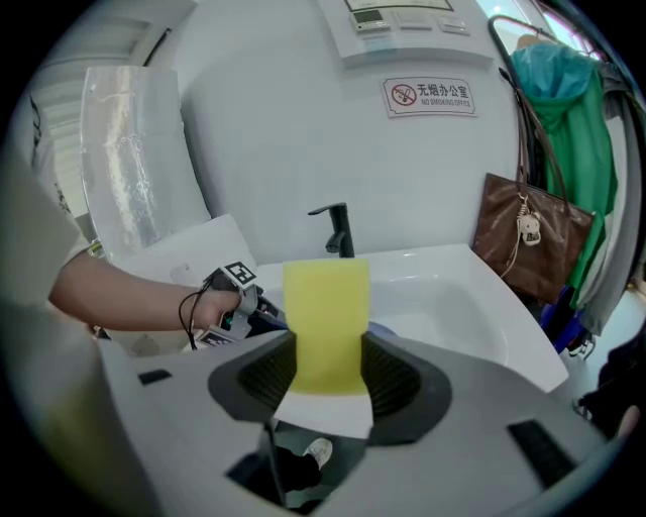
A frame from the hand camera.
Input: Give me the range from the camera to the yellow scrubber near (325, 304). (Unit: cm) Digits only.
Output: 10.5
Input: How much distance separates the camera from the surface at (408, 241)? (Unit: cm) Digits only.
Output: 42.1
Input: Depth-wise, which is further back, the surface at (323, 308) or the surface at (401, 268)?
Output: surface at (401, 268)
Input: Is the surface at (363, 168) more distant from the camera than 70 centimetres? (yes/no)
Output: no
